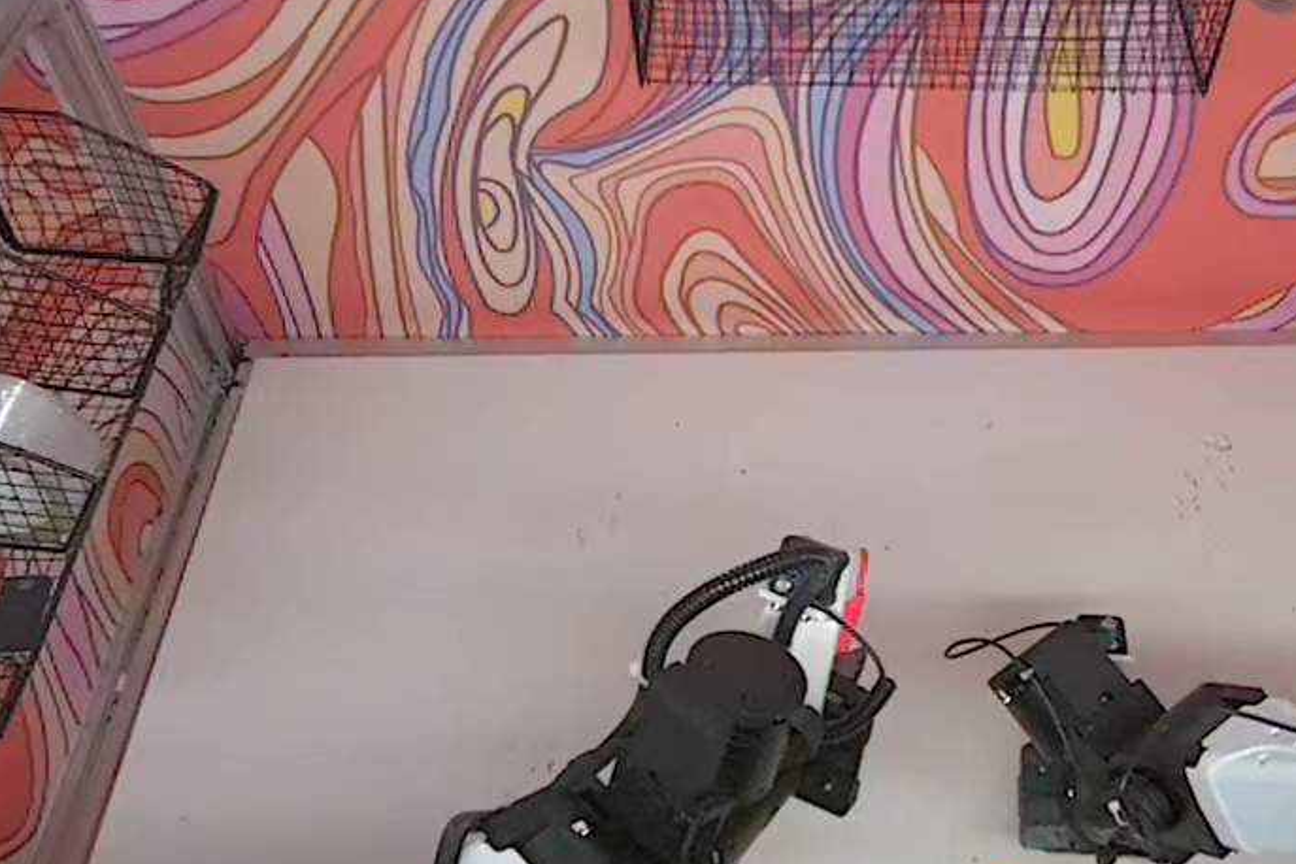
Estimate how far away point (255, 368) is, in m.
1.239
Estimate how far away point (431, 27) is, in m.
1.046
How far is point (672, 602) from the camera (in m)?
0.585
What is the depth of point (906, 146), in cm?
113.8
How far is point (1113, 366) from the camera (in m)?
1.233
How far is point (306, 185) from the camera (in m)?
1.140
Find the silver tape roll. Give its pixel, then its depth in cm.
(4, 451), 71.1 cm
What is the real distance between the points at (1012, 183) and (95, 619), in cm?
81.2
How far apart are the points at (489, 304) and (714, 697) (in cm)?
72.6
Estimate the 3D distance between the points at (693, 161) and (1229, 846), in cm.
71.6
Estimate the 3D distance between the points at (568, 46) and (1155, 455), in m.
0.583
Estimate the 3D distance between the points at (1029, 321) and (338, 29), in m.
0.631
